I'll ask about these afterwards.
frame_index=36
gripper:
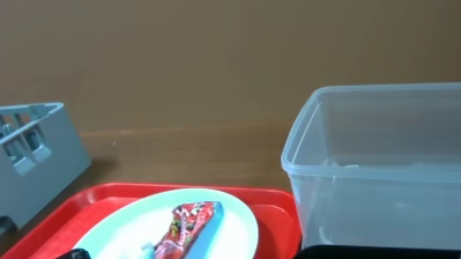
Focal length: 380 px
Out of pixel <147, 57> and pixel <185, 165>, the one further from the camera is pixel <147, 57>.
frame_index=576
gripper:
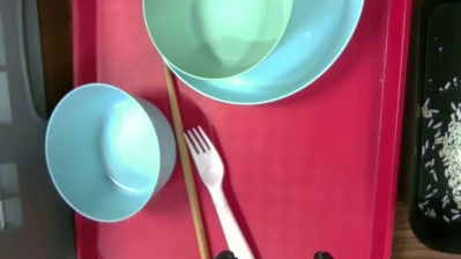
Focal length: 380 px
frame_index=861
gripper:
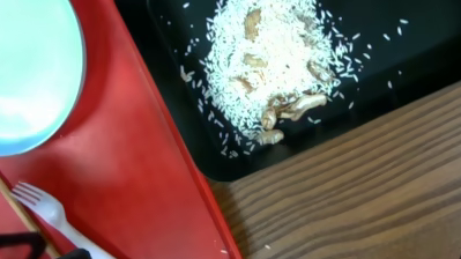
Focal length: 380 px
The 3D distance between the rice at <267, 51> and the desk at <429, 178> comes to 6.9 inches.
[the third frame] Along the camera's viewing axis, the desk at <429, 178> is 11.9 inches out.
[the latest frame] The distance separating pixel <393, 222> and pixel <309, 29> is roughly 7.2 inches.
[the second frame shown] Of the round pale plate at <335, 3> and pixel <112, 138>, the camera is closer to the round pale plate at <335, 3>.
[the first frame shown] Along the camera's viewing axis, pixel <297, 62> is 23.0 inches out.
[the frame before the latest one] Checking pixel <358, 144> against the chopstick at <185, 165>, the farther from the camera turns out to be the chopstick at <185, 165>.
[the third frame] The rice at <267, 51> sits 12.2 inches from the camera.
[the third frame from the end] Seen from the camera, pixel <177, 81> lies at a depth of 25.7 inches.
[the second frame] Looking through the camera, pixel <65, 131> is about 14.1 inches away.
